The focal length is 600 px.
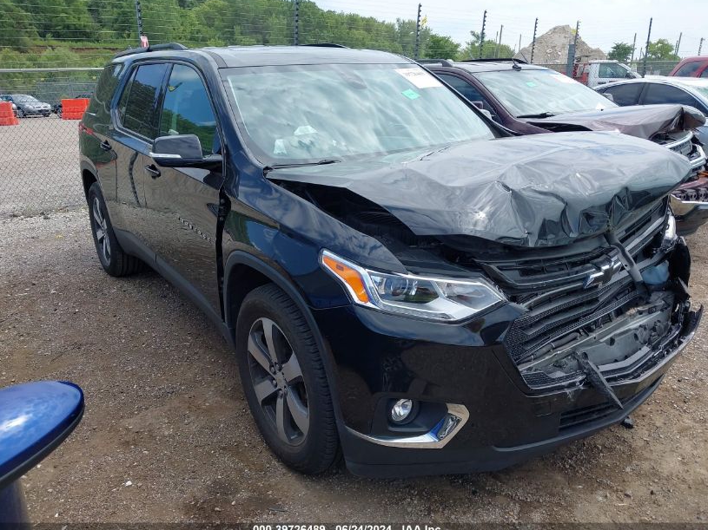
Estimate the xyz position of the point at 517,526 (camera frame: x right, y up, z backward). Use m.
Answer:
(0.66, -1.06, -2.42)

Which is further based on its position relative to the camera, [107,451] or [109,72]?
[109,72]

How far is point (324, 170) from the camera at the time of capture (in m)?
2.73

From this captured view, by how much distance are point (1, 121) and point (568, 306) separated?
67.9 ft

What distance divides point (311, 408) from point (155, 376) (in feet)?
5.41

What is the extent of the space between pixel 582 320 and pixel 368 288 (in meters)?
0.92

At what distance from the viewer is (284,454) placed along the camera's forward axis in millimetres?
2720

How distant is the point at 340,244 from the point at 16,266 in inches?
181

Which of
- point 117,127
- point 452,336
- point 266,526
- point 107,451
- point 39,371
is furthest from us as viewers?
point 117,127

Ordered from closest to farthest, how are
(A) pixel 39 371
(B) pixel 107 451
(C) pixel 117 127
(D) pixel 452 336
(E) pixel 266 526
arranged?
(D) pixel 452 336 → (E) pixel 266 526 → (B) pixel 107 451 → (A) pixel 39 371 → (C) pixel 117 127

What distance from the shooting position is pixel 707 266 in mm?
5451

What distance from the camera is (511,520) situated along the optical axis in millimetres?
2452

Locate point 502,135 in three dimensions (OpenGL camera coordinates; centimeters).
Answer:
(94, 82, -378)

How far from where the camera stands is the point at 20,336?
13.9 ft

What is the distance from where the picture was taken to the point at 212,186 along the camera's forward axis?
3.01 metres

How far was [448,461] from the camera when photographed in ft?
7.35

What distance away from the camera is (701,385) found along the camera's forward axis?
11.3ft

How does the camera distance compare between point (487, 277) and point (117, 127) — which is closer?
point (487, 277)

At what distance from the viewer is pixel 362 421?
7.30ft

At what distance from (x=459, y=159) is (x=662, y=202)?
121 cm

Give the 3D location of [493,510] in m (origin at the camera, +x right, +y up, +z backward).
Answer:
(0.58, -1.03, -2.51)

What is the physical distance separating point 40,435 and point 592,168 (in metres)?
2.19

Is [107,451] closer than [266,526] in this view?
No
